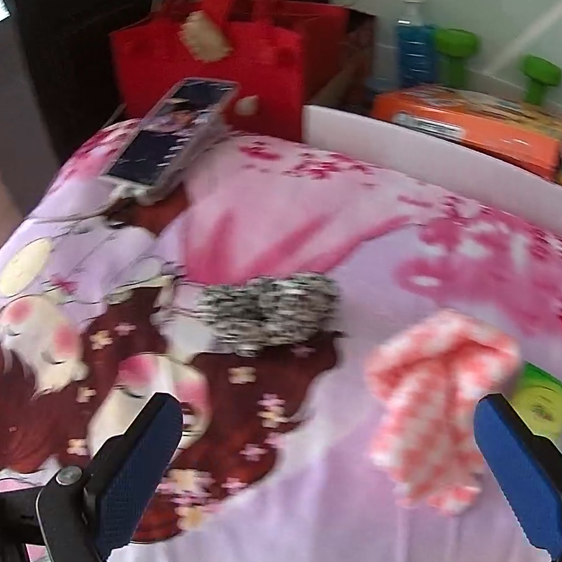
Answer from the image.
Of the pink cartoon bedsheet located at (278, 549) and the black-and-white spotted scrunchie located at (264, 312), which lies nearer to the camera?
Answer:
The pink cartoon bedsheet.
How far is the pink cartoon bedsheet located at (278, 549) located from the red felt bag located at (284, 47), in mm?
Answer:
~429 mm.
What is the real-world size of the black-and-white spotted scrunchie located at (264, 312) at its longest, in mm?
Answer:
~78 mm.
